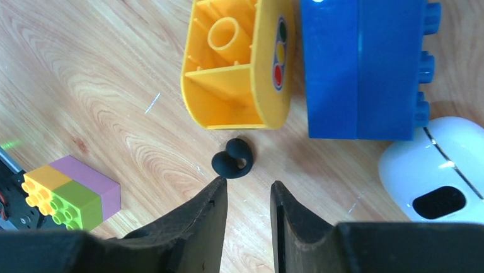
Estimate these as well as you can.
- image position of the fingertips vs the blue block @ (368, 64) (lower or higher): lower
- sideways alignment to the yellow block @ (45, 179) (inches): 7 to the left
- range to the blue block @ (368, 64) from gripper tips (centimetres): 9
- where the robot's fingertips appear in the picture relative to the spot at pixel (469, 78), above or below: below
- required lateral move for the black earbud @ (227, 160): left
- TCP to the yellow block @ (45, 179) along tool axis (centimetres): 4
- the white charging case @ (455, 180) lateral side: right
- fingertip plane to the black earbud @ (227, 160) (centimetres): 2
